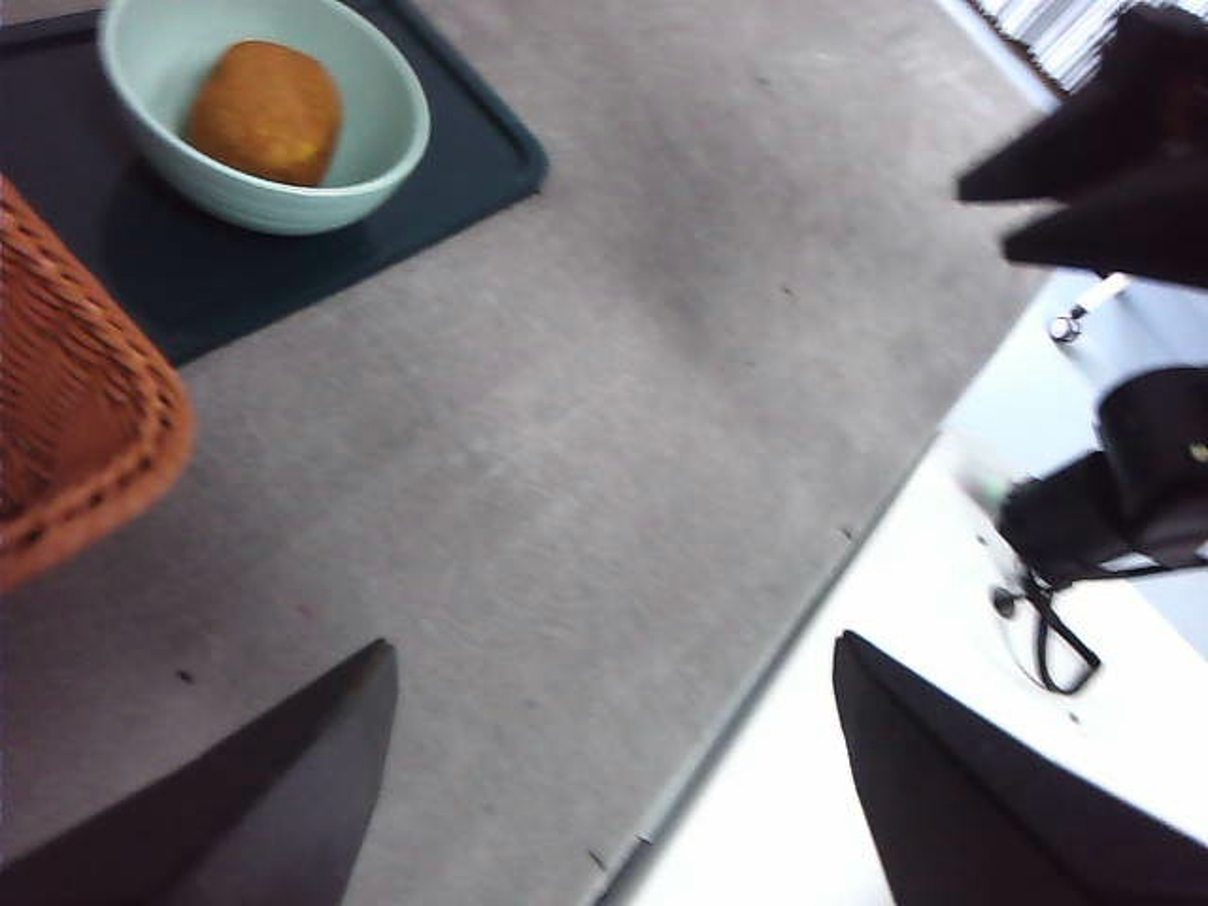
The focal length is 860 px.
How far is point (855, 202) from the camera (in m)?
0.619
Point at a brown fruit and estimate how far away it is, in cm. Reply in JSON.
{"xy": [265, 114], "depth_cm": 34.7}
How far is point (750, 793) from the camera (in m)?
0.362
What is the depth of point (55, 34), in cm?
36.9
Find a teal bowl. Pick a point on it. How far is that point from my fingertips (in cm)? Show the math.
Where the fingertips would meet: at (624, 659), depth ≈ 12.3 cm
Teal bowl: at (387, 170), depth ≈ 37.1 cm
Ahead = object depth - fingertip depth = 37.1 - 12.3 = 24.8 cm
Right of the fingertips ≈ -10.0 cm
Down from the fingertips ≈ -15.2 cm
Straight-line distance = √(ahead² + right² + down²) = √(24.8² + (-10.0)² + (-15.2)²) = 30.8 cm
